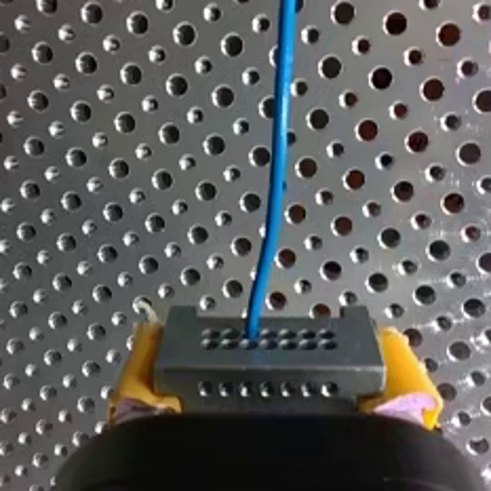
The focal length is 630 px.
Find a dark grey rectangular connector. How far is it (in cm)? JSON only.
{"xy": [302, 369], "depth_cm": 11.2}
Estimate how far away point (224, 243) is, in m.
0.277
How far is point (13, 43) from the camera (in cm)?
27.1
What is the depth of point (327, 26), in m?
0.245
